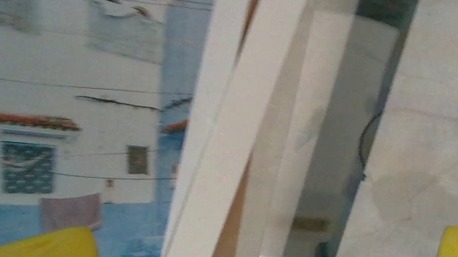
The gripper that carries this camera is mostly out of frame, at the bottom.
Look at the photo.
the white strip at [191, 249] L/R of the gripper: left
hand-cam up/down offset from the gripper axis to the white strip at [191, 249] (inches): 3 down
